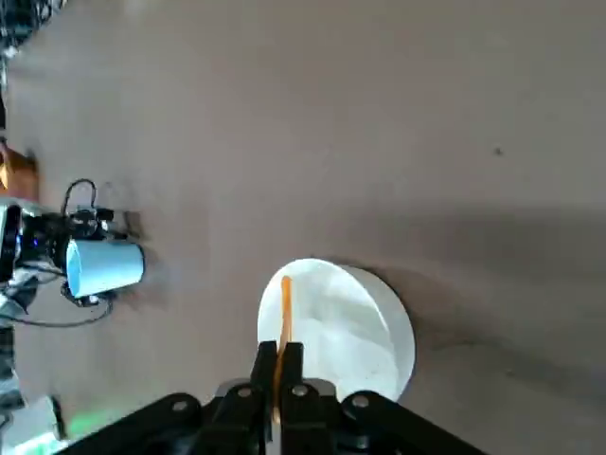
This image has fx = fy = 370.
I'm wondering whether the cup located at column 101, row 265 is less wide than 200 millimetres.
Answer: yep
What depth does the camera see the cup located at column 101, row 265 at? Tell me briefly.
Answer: 475 millimetres, roughly.
